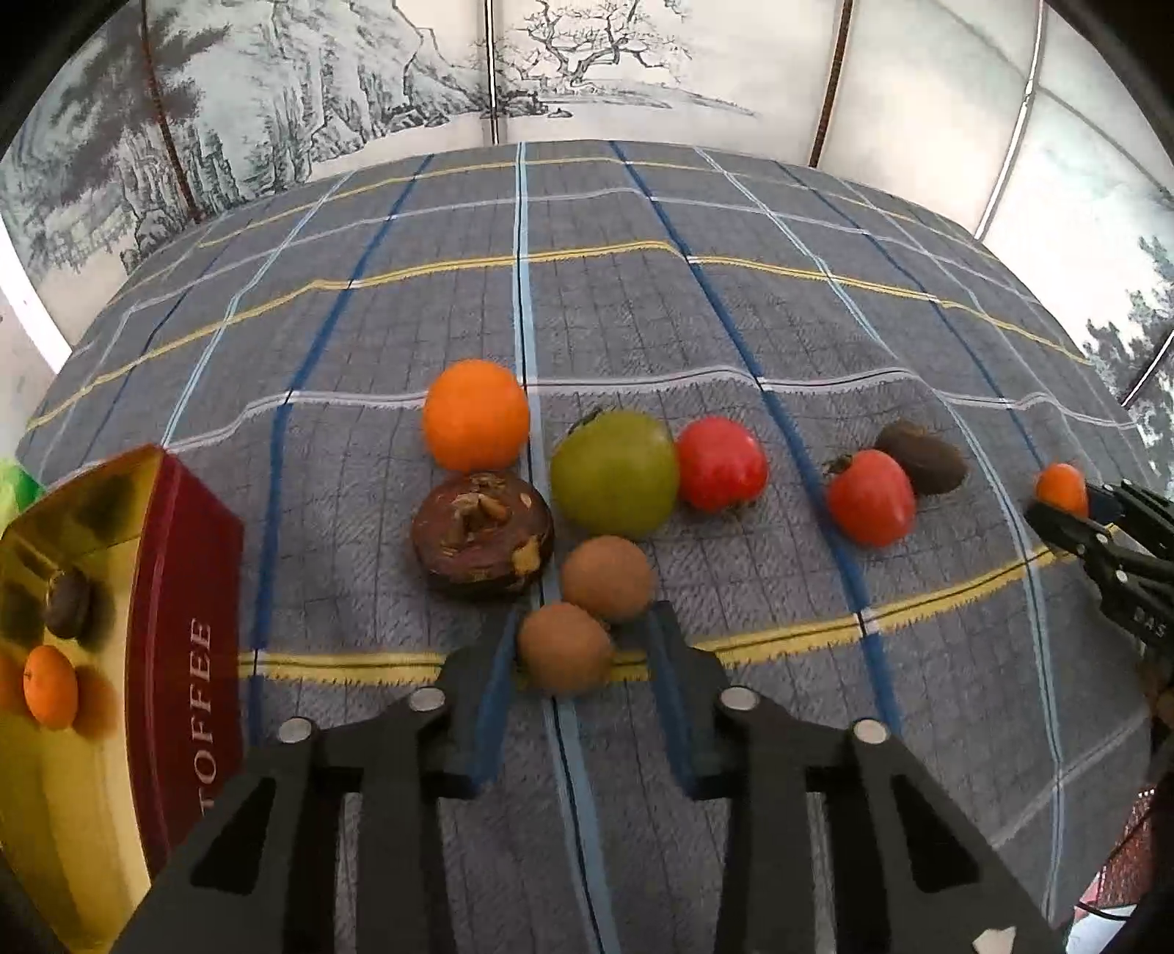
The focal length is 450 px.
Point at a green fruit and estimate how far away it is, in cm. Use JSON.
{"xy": [615, 474], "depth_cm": 12.2}
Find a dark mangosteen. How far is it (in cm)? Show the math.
Position in the image: (482, 535)
Edge pixels: (412, 545), (553, 528)
Size in pixels = sqrt((553 - 412)**2 + (545 - 528)**2) = 142 px
Real size ~ 4.0 cm
Distance = focal length * real size / size in pixels = 450 * 4.0 / 142 = 12.7 cm
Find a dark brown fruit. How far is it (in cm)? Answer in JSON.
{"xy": [920, 456], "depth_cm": 13.7}
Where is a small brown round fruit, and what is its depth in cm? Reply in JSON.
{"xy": [566, 647], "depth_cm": 10.4}
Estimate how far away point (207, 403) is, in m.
0.17
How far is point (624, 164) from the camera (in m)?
0.35
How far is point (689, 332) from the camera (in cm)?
19.8
